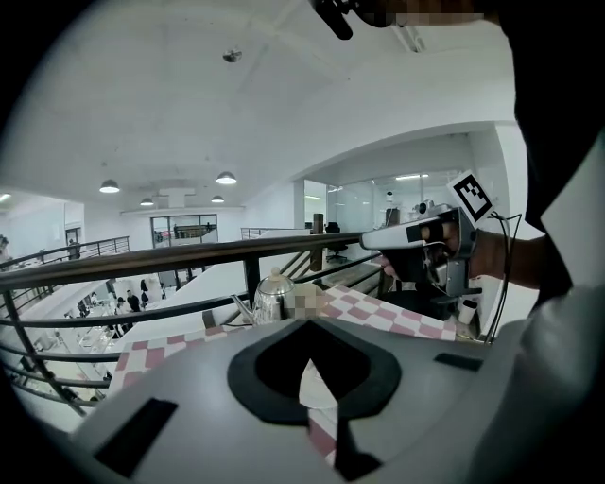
**Give me the range from the camera to the surface at 302,270. Give it in metres.**
2.65

**please estimate depth for the kettle at 275,297
Give it in metres.**
0.33

**Depth estimate for the surface at 216,165, please. Give it in metres.**
3.95

**Roughly how far is the surface at 213,253 from the kettle at 275,297 in the actual scene (metres)?**
0.30

**What depth would a depth sensor at the camera report for the surface at 337,314 (metres)?**
0.52

**The surface at 213,253 or the surface at 419,169, which one's closer?**
surface at 213,253

